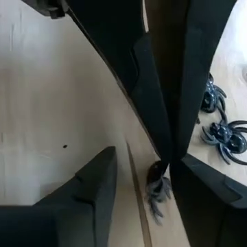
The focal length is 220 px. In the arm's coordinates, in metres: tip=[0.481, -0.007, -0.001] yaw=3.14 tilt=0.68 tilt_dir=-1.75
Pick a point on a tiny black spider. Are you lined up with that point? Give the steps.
Tiny black spider: pixel (156, 187)
Spot straight below the gripper: (148, 160)
Gap right in the image ≈ 0.004 m
Gap up in the image ≈ -0.013 m
Image right, in the arm's axes = (cos(yaw), sin(yaw)) = (cos(3.14), sin(3.14)) = (-1.000, 0.002)
Image up, in the arm's axes = (-sin(yaw), cos(yaw)) = (-0.002, -1.000)
Move = gap right · image right + gap up · image up = 0.004 · (-1.000, 0.002) + (-0.013) · (-0.002, -1.000) = (-0.004, 0.013) m
Goal = tip + move = (0.481, -0.007) + (-0.004, 0.013) = (0.477, 0.006) m
Distance to move = √((-0.004)² + 0.013²) = 0.014 m
Lined up (within 0.02 m)? 0.014 < 0.02, so yes
